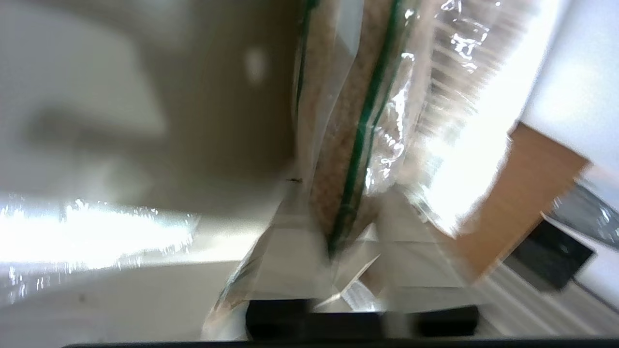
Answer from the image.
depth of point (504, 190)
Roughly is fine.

around 0.64m

